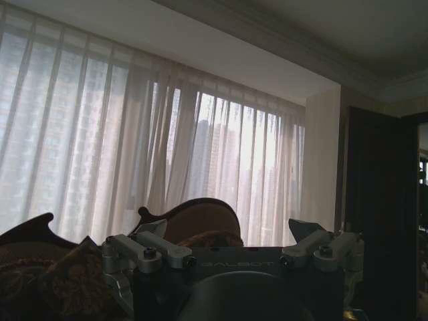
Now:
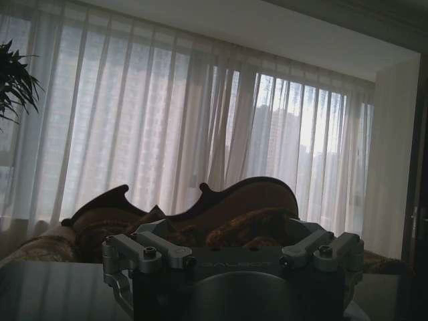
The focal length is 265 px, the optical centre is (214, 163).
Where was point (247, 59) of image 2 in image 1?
[188, 77]
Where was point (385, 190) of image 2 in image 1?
[317, 206]
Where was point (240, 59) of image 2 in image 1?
[181, 77]
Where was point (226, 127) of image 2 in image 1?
[167, 145]
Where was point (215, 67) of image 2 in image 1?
[155, 83]
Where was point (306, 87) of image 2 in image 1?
[245, 108]
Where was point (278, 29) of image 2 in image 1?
[219, 51]
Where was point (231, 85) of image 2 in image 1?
[172, 102]
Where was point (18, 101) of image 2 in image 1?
out of view
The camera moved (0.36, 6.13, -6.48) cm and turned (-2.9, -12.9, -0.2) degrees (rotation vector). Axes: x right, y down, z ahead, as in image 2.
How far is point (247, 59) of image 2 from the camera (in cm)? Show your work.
In image 1: (188, 77)
Lens distortion: small
Corrected for the turn = (188, 77) rotated by (2.9, 12.9, 0.2) degrees = (248, 62)
Shift in y = 62 − 59 = 3 px, too small to triangulate
Estimated depth ≈ 276.1 cm
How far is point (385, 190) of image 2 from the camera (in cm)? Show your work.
In image 1: (317, 206)
Lens distortion: small
Corrected for the turn = (317, 206) rotated by (2.9, 12.9, 0.2) degrees = (392, 197)
Shift in x = 392 − 385 = 7 px, too small to triangulate
Estimated depth ≈ 230.9 cm
